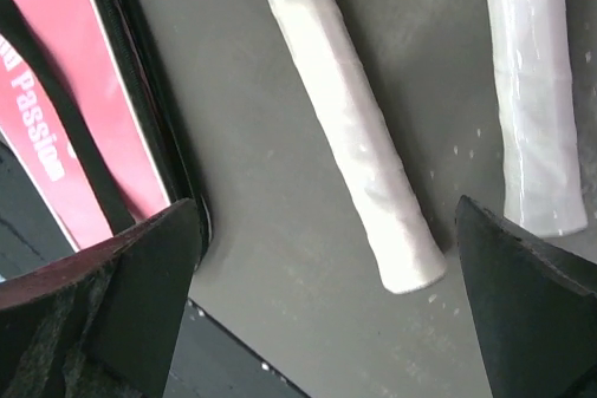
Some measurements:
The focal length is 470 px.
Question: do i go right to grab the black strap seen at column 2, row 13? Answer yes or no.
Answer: No.

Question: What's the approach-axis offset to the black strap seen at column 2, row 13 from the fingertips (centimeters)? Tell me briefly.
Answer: Something like 14.9 cm.

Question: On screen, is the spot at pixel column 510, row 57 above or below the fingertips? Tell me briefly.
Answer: The spot at pixel column 510, row 57 appears above the fingertips in the photo.

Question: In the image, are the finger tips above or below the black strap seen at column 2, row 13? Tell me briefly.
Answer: In the image, the finger tips are below the black strap seen at column 2, row 13.

